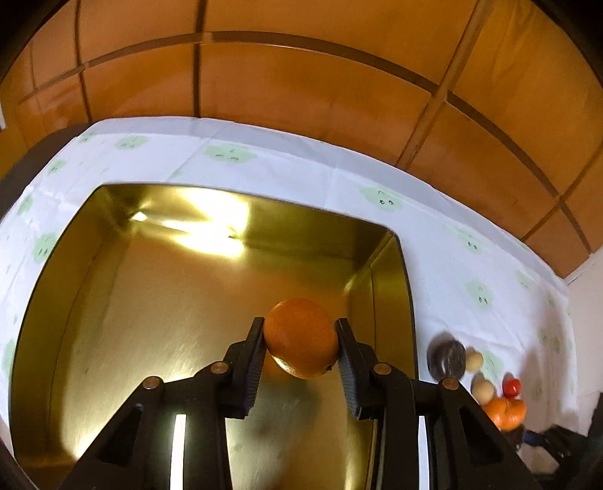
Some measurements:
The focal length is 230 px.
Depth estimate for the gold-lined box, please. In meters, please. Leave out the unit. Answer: 0.158
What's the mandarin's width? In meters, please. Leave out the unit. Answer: 0.034
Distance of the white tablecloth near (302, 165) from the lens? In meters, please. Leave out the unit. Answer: 0.282
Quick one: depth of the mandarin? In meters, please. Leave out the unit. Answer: 0.095
